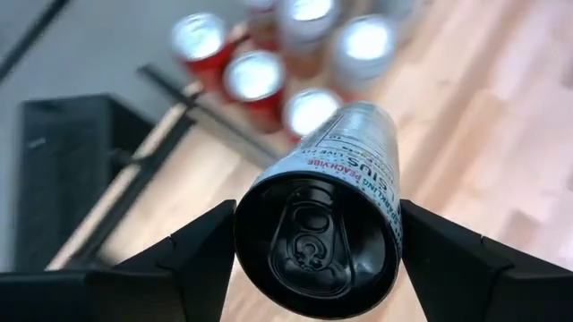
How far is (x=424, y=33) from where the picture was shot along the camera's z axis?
491 mm

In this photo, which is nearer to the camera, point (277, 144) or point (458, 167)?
point (277, 144)

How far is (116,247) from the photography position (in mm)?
437

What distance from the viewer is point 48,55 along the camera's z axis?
1431 millimetres

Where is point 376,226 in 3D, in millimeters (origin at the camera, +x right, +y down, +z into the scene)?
(26, 19, 87)

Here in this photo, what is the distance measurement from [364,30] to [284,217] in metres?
0.289

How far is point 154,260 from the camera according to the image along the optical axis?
6.3 cm

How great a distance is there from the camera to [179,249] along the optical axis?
68 millimetres

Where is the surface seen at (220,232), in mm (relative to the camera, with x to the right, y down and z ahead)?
(-20, 20, 84)

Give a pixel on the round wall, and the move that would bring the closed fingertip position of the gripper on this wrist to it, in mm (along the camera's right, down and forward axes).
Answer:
[393, 233], offset (20, 1, -25)

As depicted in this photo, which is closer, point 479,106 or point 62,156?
point 479,106

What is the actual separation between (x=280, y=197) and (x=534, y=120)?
549 mm

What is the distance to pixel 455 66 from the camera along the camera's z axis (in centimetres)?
47.9

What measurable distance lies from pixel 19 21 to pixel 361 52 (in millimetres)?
1950

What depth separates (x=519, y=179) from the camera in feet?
1.454

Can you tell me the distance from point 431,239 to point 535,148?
51.3cm

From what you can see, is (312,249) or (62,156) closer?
(312,249)

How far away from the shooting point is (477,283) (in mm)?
64
